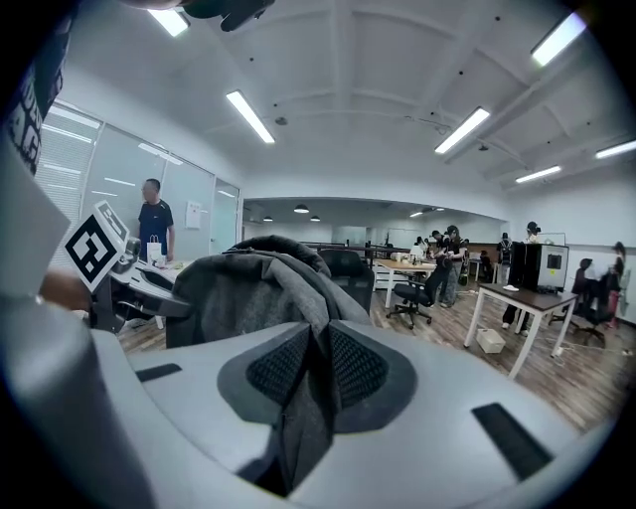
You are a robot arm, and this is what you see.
What distance separates the spot at (204, 226) from the camera? Use m. ~2.54 m.
How far from the camera would you say the chair seen at (347, 273) is? Use m. ~1.02 m.
I'd like the distance from the camera to the spot at (225, 203). Use m. ~3.27 m.
What's the depth of the spot at (229, 127) in this frame? Use m. ~2.45 m.
